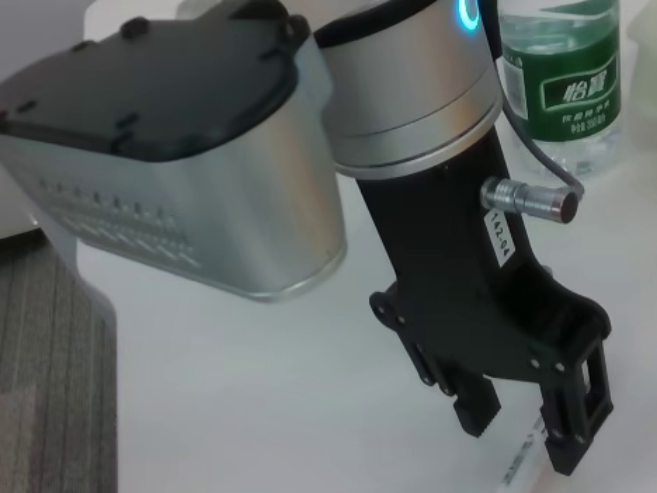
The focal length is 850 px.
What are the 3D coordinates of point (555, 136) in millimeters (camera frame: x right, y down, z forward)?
(119, -58, 444)

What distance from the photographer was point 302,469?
372 mm

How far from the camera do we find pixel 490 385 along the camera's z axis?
0.32 m

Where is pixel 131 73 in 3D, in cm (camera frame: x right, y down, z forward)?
(-3.3, -2.9, 14.6)

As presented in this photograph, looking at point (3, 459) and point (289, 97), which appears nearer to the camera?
point (289, 97)

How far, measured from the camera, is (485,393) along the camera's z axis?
32.2cm

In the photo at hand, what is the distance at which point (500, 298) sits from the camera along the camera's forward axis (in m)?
0.26

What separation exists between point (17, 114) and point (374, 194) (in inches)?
4.68

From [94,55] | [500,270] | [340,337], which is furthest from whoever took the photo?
[340,337]

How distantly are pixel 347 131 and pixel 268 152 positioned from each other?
0.09 meters

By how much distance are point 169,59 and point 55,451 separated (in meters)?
1.39

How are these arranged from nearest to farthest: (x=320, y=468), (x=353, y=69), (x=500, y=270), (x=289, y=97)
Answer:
(x=289, y=97), (x=353, y=69), (x=500, y=270), (x=320, y=468)

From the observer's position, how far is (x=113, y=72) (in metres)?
0.15

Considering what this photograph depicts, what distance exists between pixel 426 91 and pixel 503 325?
0.09m

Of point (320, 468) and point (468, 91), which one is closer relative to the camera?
point (468, 91)

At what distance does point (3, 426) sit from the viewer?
4.902 ft

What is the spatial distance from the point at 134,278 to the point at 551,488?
0.27 metres

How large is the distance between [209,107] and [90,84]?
3.0cm

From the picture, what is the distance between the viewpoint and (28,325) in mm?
1677

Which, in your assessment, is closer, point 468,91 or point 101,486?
point 468,91

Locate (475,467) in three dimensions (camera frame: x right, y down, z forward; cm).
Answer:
(6.1, 9.1, 34.9)

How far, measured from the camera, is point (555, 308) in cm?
26.0

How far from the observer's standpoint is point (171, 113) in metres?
0.13
